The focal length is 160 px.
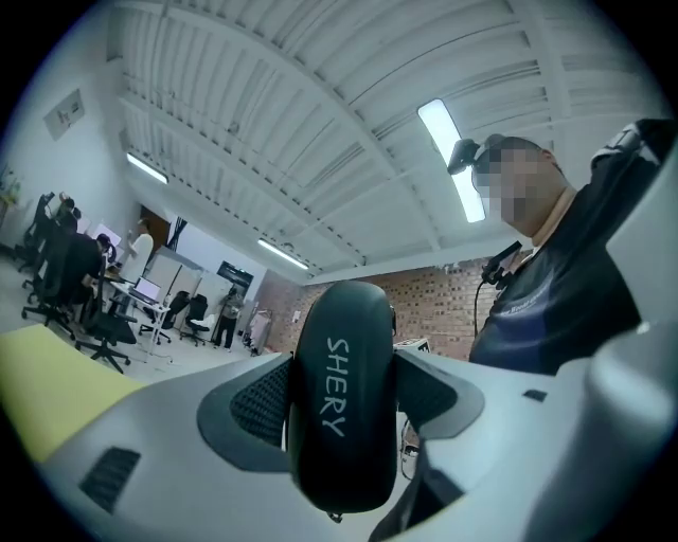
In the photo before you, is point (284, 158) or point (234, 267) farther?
point (234, 267)

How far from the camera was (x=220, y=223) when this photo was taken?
3.072 meters

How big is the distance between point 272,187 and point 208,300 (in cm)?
345.8

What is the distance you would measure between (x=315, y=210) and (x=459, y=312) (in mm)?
2438

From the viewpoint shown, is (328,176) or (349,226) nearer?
(328,176)

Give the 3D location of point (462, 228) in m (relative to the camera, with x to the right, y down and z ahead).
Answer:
(1.691, -0.611, 1.882)

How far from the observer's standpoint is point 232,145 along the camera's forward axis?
1544mm

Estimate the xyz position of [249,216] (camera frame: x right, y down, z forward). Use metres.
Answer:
(-1.879, -1.137, 2.926)

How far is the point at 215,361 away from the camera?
8.019 feet

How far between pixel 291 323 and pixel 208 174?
377.4cm

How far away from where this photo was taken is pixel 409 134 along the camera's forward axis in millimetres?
1146

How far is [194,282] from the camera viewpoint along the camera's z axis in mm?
3260

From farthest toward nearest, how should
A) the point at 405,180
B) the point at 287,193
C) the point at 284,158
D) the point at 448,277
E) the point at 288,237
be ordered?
the point at 288,237 > the point at 287,193 > the point at 448,277 > the point at 284,158 > the point at 405,180

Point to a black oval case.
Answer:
(344, 394)

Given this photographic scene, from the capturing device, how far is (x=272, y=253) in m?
3.858

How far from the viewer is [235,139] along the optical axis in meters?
1.464

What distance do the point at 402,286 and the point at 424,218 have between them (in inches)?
41.22

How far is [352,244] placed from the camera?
2981 millimetres
